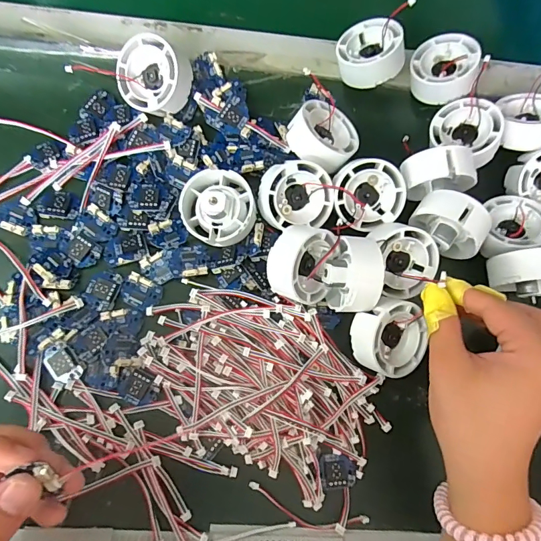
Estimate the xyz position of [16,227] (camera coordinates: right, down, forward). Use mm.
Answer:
(-185, -31, 290)

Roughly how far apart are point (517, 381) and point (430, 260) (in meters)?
0.11

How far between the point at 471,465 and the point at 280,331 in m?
0.14

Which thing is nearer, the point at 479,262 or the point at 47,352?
the point at 47,352

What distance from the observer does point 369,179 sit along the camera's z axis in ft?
1.00

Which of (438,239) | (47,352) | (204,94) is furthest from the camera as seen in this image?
(204,94)

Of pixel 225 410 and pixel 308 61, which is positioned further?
pixel 308 61

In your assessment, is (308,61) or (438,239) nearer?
(438,239)

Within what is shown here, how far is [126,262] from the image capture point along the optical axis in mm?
296

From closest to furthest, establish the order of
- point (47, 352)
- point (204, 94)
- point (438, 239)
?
point (47, 352), point (438, 239), point (204, 94)

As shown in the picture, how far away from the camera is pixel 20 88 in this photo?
1.067 ft

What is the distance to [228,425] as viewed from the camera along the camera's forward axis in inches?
10.55

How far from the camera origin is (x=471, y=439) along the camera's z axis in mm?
210

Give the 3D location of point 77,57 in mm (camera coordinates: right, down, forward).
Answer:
(-157, -173, 323)

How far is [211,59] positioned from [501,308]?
0.941 ft

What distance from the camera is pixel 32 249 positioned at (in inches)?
11.44

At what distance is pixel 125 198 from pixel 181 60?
0.376ft

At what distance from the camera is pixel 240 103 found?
32.3cm

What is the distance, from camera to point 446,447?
0.22 m

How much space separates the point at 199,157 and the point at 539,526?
318mm

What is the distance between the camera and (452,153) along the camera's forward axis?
0.960 feet

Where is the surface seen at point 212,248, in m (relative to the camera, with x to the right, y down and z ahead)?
(-0.045, -0.017, 0.309)

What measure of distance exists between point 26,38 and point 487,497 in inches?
17.53
